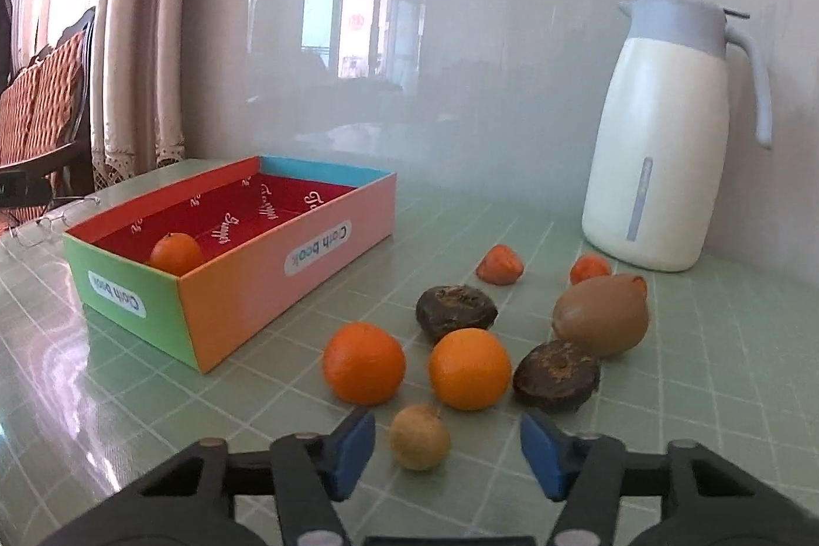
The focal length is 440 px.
Input: Facing the same way as the lens, would the white thermos jug be off to your left or right?
Output: right
Input: For a person standing where the camera is and facing the same way, which hand, left or right, is nearer to the brown kiwi?
Output: right
